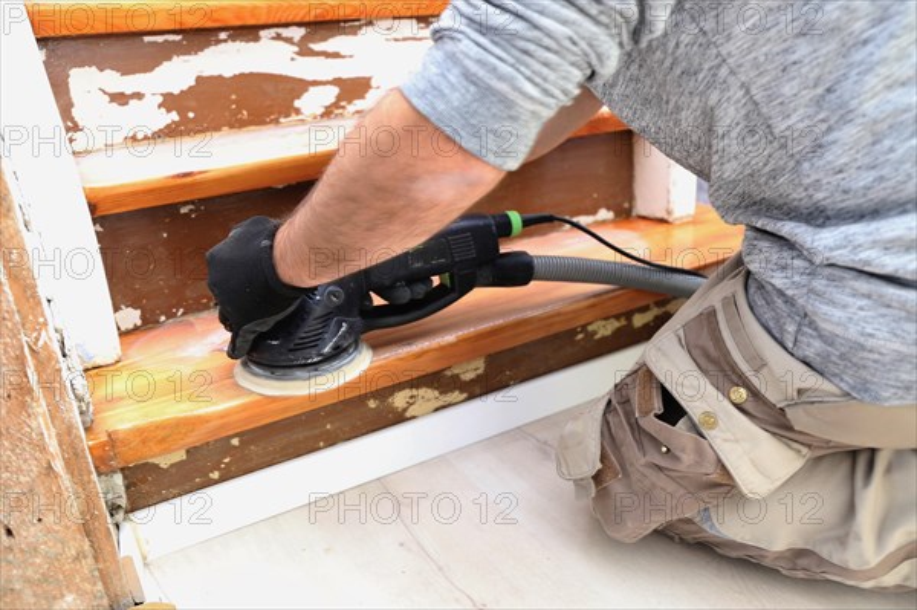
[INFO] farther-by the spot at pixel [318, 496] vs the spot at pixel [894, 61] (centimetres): 41
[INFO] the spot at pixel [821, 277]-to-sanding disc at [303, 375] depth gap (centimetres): 24
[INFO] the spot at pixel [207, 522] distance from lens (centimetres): 123
